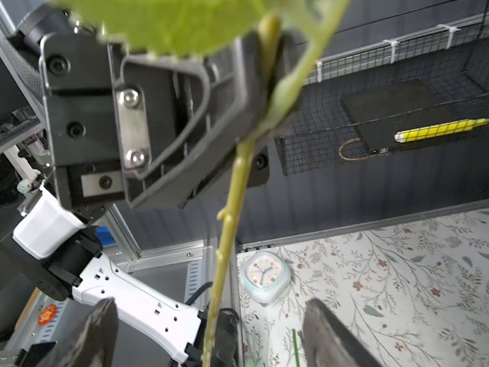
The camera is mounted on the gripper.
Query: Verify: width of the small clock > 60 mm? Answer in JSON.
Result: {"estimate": true}
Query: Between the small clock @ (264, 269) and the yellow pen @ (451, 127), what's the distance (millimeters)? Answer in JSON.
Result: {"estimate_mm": 407}
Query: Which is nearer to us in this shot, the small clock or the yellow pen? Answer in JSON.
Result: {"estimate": "yellow pen"}
